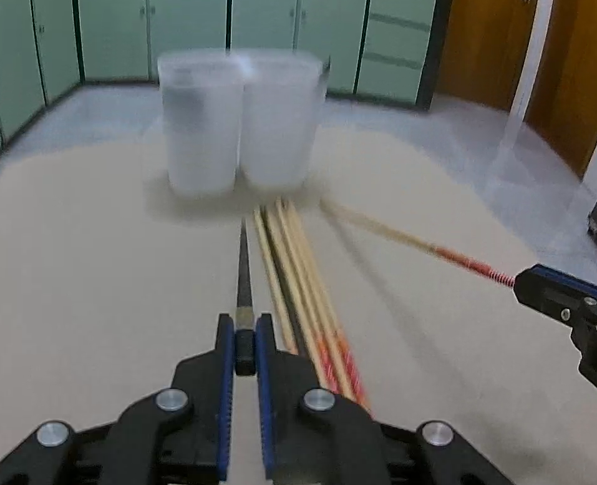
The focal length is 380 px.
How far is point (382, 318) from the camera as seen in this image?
0.916 ft

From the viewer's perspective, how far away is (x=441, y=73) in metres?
2.509

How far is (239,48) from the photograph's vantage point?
1.925 m

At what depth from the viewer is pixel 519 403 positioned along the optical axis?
0.751 ft

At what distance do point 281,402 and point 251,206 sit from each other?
29.2 centimetres

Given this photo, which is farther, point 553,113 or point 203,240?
point 553,113

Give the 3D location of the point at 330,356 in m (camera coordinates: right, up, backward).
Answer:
(0.022, -0.074, -0.245)

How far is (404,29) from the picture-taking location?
1827 mm

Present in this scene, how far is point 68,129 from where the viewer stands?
1537 millimetres

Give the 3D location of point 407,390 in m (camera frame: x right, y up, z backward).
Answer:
(0.074, -0.097, -0.234)

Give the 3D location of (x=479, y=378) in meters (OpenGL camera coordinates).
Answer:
(0.134, -0.098, -0.245)

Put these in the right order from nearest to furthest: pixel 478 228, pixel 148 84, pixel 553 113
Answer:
pixel 478 228
pixel 148 84
pixel 553 113

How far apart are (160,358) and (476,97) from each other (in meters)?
3.053

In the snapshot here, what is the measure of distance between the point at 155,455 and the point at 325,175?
38.6cm

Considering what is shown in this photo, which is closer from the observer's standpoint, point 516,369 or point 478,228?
point 516,369

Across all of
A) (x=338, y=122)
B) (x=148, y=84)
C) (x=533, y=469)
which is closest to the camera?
(x=533, y=469)

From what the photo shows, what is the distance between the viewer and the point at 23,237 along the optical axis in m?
0.288

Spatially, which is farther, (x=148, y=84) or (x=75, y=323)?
(x=148, y=84)

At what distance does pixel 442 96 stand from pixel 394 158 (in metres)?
2.491

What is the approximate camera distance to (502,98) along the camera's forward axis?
8.525 feet

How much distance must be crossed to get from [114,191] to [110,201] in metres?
0.019

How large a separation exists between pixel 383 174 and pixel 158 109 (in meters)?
1.658

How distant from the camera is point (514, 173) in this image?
68.98 inches
